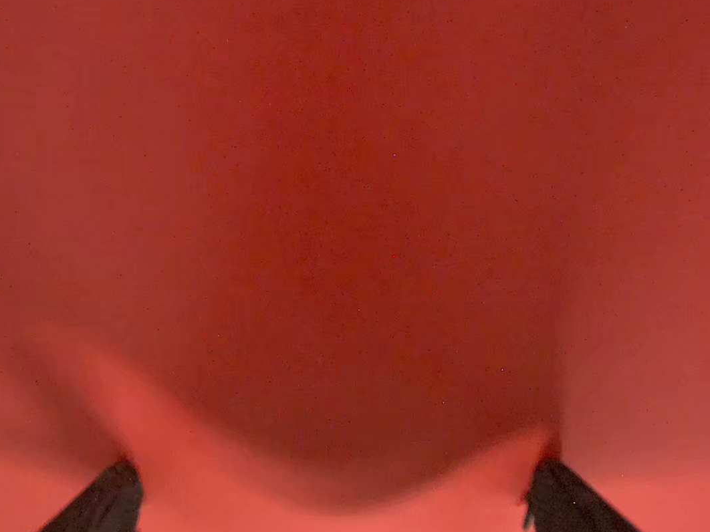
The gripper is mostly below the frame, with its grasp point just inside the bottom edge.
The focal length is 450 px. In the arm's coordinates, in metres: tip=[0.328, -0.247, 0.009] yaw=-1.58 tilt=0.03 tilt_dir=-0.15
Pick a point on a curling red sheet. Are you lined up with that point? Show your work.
Curling red sheet: at (303, 176)
Going straight down, the gripper lands at: (323, 495)
Error right in the picture ≈ -0.003 m
Error up in the picture ≈ 0.066 m
Picture right, in the arm's axes = (cos(yaw), sin(yaw)) = (cos(-1.58), sin(-1.58)) = (-0.009, -1.000)
Picture up, in the arm's axes = (-sin(yaw), cos(yaw)) = (1.000, -0.009)
Move = error right × picture right + error up × picture up = -0.003 × (-0.009, -1.000) + 0.066 × (1.000, -0.009) = (0.066, 0.002) m
Target = tip + move = (0.328, -0.247) + (0.066, 0.002) = (0.394, -0.245) m
Distance to move = √(0.066² + 0.002²) = 0.066 m
Lined up (within 0.02 m)? 0.066 ≥ 0.02, so no
